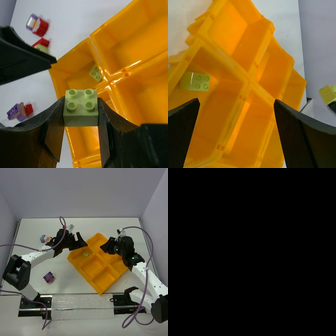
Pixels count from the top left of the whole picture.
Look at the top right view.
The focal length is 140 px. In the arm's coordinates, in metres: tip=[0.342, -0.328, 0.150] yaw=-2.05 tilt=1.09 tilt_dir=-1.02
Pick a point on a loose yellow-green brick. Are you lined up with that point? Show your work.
Loose yellow-green brick: at (195, 81)
Going straight down, the gripper lands at: (185, 93)
Error right in the picture ~ 0.009 m
Error up in the picture ~ 0.022 m
Picture right, in the arm's axes = (cos(yaw), sin(yaw)) = (cos(-2.05), sin(-2.05)) = (-0.461, -0.887)
Picture up, in the arm's axes = (-sin(yaw), cos(yaw)) = (0.887, -0.461)
Move = error right * picture right + error up * picture up = 0.009 * (-0.461, -0.887) + 0.022 * (0.887, -0.461) = (0.015, -0.018) m
New position = tip + move = (0.342, -0.328) + (0.015, -0.018) = (0.357, -0.346) m
Distance to move = sqrt(0.015**2 + (-0.018)**2) = 0.023 m
Lined up (within 0.02 m)? 0.023 >= 0.02, so no
